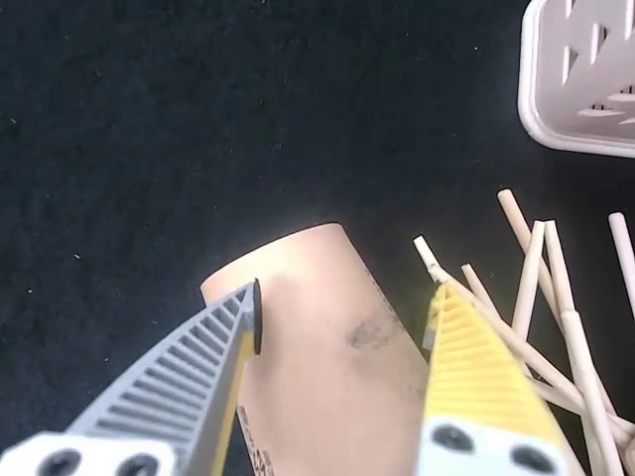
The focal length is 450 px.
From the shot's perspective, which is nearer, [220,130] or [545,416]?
[545,416]

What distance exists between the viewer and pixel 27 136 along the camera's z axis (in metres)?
0.181

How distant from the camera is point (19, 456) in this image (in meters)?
0.067

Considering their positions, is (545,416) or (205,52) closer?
(545,416)

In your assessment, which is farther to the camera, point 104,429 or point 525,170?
point 525,170

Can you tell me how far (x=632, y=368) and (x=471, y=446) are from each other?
0.509 feet

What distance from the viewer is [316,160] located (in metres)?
0.186

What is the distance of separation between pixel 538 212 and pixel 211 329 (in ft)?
0.485

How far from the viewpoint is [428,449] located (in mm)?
73

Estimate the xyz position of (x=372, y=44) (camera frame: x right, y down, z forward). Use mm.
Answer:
(28, -80, 192)

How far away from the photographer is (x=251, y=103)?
0.187m

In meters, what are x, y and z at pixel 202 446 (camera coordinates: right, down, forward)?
(-0.018, 0.038, 0.080)

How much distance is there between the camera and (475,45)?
195 mm

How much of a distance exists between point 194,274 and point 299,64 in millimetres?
97

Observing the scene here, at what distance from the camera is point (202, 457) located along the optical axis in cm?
7.9

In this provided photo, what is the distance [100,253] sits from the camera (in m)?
0.179

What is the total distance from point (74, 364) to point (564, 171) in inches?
8.38

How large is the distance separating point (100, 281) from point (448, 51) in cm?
17.2

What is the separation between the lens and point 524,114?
18.5 centimetres

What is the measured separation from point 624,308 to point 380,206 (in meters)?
0.110

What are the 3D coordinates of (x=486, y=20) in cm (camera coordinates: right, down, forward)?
(7.8, -9.2, 19.6)
